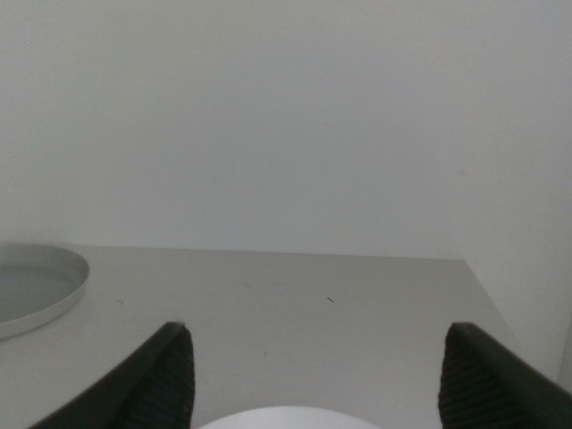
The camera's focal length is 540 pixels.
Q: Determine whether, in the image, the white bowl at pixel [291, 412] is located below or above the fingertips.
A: The white bowl at pixel [291, 412] appears below the fingertips in the image.
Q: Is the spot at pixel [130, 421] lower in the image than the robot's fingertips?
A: Yes.
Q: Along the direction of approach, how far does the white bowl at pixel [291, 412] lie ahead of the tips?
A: Still 0.189 meters.
